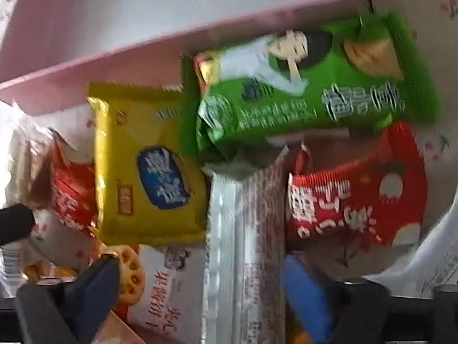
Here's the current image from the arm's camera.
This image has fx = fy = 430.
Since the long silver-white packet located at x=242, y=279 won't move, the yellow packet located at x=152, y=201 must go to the right in the image to meet it.
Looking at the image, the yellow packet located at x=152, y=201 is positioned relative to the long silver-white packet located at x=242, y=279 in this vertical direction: up.
